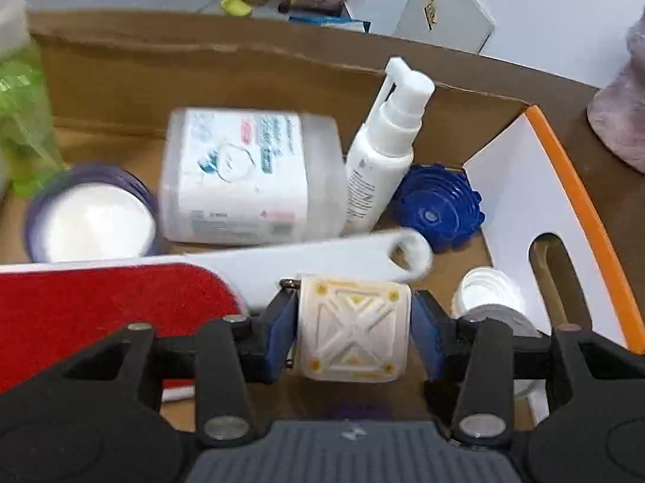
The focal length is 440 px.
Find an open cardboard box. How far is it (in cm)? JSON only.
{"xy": [253, 76], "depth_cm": 21.6}
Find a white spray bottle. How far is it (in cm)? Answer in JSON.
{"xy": [388, 147], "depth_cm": 19.4}
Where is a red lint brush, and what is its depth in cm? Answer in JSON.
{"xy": [83, 317], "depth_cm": 13.1}
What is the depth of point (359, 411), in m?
0.175
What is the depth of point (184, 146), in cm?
18.4
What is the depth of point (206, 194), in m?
0.176
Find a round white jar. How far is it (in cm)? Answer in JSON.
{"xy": [91, 223], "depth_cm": 18.5}
